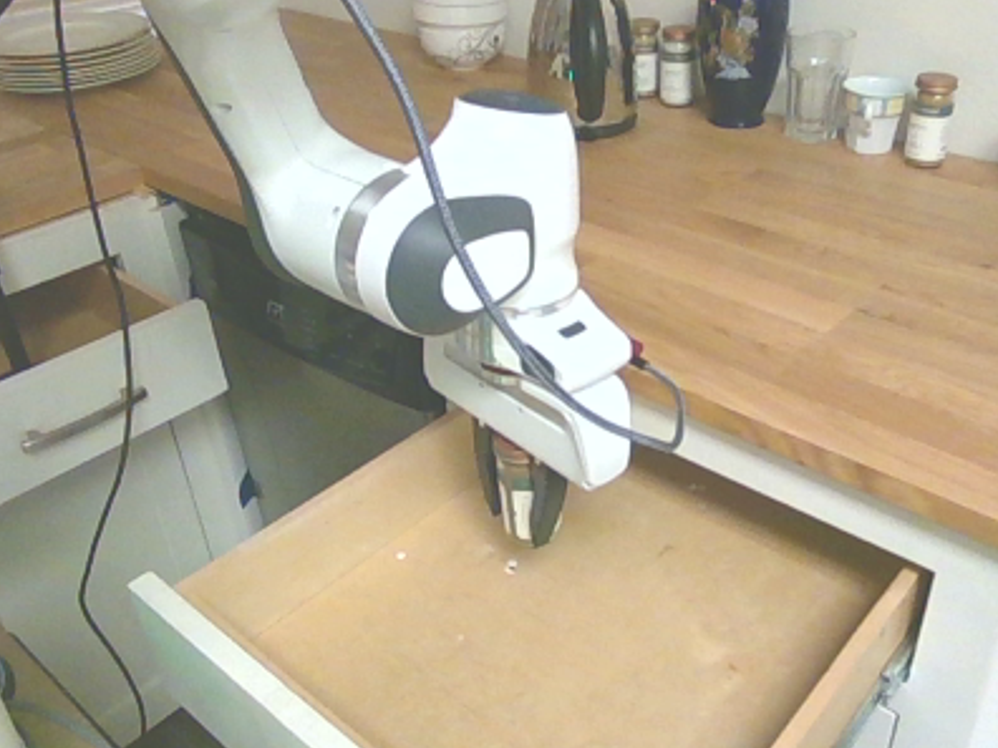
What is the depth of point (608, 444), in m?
0.666
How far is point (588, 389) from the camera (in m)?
0.655
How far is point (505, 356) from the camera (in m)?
0.664
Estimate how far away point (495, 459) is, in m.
0.775
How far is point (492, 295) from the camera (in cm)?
59.0
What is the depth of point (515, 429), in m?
0.724
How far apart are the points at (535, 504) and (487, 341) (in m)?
0.154
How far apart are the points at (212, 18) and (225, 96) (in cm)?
11.1
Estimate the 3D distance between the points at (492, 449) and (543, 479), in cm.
5.9
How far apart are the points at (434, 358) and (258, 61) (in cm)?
28.7
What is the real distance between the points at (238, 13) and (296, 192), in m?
0.170
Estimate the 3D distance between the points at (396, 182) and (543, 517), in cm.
30.1
